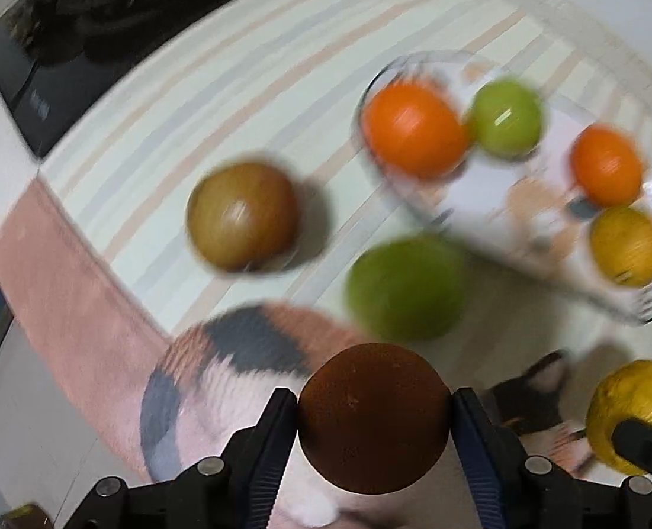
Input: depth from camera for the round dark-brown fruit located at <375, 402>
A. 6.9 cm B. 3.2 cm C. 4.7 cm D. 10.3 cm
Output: D.
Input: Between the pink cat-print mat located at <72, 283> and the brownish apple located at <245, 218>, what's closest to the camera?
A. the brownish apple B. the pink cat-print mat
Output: A.
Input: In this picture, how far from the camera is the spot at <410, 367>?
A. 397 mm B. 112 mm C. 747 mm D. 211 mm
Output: B.
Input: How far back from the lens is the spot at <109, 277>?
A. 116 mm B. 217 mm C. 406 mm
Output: B.
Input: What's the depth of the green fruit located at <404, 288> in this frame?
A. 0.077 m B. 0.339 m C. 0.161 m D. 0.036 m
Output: C.
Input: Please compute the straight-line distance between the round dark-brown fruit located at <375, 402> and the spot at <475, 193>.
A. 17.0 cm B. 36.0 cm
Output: A.
